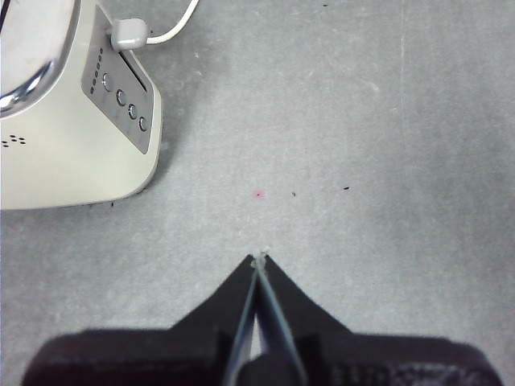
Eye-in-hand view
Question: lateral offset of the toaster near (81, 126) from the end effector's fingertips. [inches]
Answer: left: 5.3 inches

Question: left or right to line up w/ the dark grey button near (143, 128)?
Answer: left

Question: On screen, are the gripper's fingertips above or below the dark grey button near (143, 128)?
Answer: below

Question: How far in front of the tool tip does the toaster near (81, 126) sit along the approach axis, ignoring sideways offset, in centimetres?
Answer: 15.5 centimetres

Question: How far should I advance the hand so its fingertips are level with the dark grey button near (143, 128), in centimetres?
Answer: 23.2 centimetres

